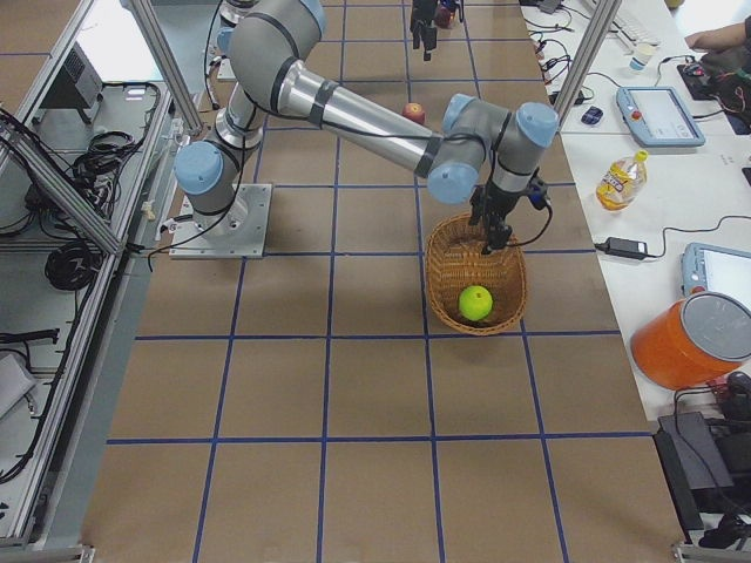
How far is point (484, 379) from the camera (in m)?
1.009
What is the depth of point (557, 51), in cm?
174.8
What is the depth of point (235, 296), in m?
1.122
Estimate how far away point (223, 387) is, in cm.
100.5
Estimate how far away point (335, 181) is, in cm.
131.4
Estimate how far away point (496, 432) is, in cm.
95.2
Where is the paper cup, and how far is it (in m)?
(643, 52), 1.630 m
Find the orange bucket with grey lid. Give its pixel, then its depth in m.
(702, 338), 0.920 m
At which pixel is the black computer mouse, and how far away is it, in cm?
(594, 115), 153.2 cm
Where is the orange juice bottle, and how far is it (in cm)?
(623, 183), 125.9 cm
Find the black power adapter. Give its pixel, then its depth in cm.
(623, 248), 125.6 cm
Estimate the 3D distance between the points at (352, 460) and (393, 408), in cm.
14.1
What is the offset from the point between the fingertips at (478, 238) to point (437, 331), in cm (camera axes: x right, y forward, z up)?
-8.6, 6.4, -22.4
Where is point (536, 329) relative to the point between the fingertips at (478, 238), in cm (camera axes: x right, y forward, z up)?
16.1, 6.6, -21.8
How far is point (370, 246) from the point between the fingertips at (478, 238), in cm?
31.6
